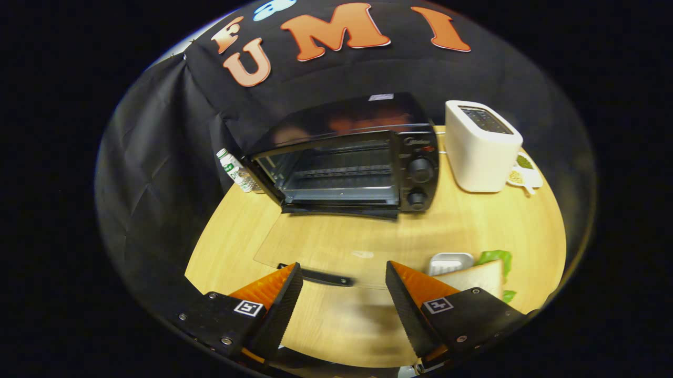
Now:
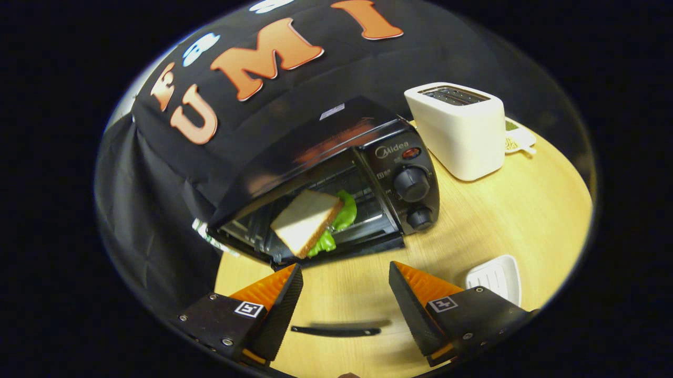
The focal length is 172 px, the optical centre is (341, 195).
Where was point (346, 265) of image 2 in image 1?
[345, 221]
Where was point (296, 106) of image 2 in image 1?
[349, 80]
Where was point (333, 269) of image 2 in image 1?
[333, 221]
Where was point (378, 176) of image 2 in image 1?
[400, 155]
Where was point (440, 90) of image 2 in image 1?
[478, 110]
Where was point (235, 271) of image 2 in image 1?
[238, 207]
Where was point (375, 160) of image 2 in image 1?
[402, 145]
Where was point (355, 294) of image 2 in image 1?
[342, 246]
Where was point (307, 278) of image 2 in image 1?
[308, 224]
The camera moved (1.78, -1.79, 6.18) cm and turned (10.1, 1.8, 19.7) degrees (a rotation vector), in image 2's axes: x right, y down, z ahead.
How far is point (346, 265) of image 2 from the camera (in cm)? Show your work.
In image 1: (345, 221)
Lens distortion: too large to triangulate
Depth: about 25.3 cm
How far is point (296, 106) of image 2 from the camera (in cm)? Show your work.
In image 1: (349, 80)
Lens distortion: too large to triangulate
Depth: about 49.6 cm
